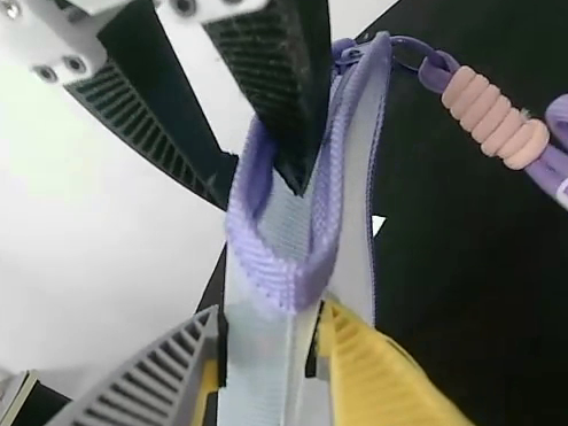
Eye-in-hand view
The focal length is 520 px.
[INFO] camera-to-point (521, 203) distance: 29.7 cm.
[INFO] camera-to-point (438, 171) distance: 37.9 cm.
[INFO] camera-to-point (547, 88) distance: 33.4 cm.
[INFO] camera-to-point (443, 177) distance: 37.1 cm.
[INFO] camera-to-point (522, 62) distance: 37.3 cm.
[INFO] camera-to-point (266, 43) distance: 10.1 cm.
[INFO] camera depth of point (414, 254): 34.8 cm.
